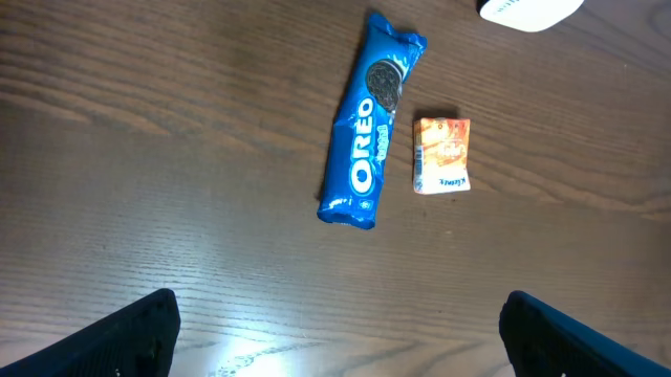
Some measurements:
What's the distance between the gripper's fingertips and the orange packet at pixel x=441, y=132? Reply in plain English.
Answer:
Distance from the claw tips to the orange packet at pixel x=441, y=132 is estimated at 10.7 in.
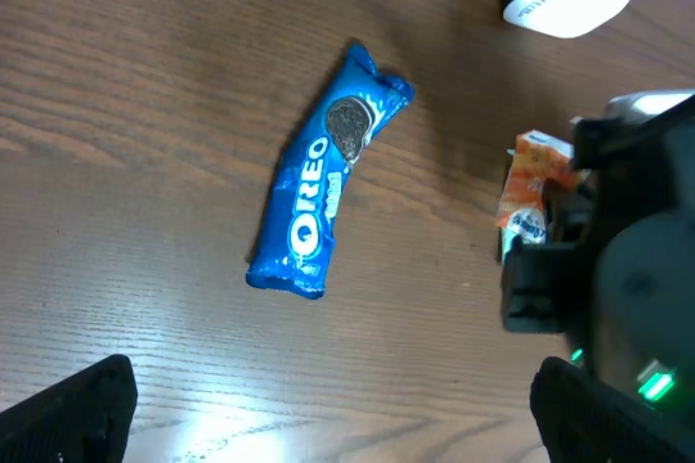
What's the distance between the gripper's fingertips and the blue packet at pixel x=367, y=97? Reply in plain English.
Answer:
Distance from the claw tips to the blue packet at pixel x=367, y=97 is estimated at 9.7 in.
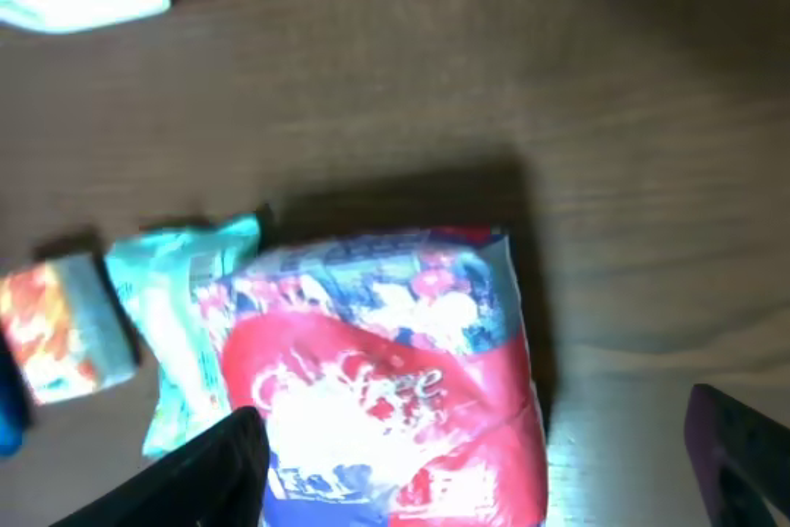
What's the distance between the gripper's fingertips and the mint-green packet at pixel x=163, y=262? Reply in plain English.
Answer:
Distance from the claw tips to the mint-green packet at pixel x=163, y=262 is estimated at 7.9 in.
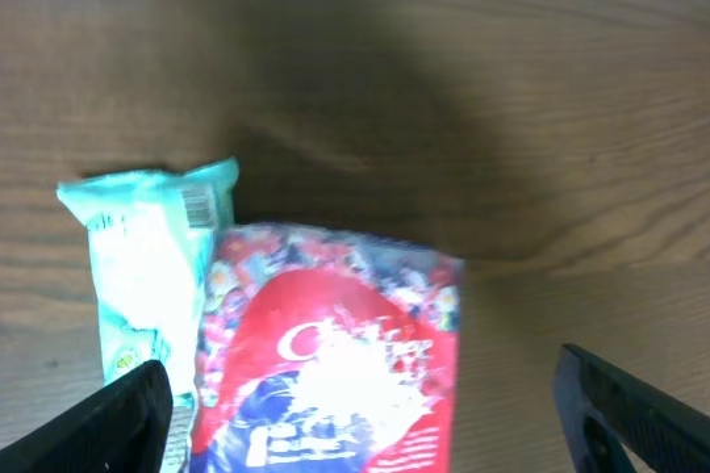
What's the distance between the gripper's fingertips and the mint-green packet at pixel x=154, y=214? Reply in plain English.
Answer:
Distance from the claw tips to the mint-green packet at pixel x=154, y=214 is estimated at 6.0 in.
